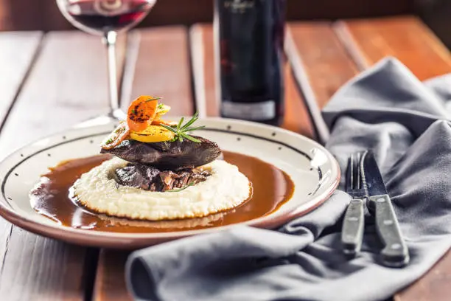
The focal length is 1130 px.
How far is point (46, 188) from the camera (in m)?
1.001
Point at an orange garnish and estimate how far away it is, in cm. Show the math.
Position in the image: (141, 112)
Endpoints: (130, 129), (152, 97)
Span in the image = √((152 - 130)² + (129 - 97)²) = 39 px
Real span ≈ 3.4 cm
Depth = focal length × real span / span in the image = 1130 × 3.4 / 39 = 98.5 cm
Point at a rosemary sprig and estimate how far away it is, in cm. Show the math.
Position in the image: (185, 129)
Endpoints: (163, 127), (204, 125)
Span in the image = √((204 - 163)² + (127 - 125)²) = 41 px
Real span ≈ 3.6 cm
Depth = focal length × real span / span in the image = 1130 × 3.6 / 41 = 99.2 cm
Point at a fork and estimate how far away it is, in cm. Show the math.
Position in the image: (354, 207)
Endpoints: (352, 255), (357, 152)
Span in the image = √((357 - 352)² + (255 - 152)²) = 103 px
Real span ≈ 8.3 cm
Depth = focal length × real span / span in the image = 1130 × 8.3 / 103 = 91.1 cm
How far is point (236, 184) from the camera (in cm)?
98.1
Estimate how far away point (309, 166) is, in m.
1.043
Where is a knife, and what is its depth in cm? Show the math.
Position in the image: (382, 215)
Endpoints: (365, 153), (399, 266)
Span in the image = √((399 - 365)² + (266 - 153)²) = 118 px
Real span ≈ 9.5 cm
Depth = focal length × real span / span in the image = 1130 × 9.5 / 118 = 91.0 cm
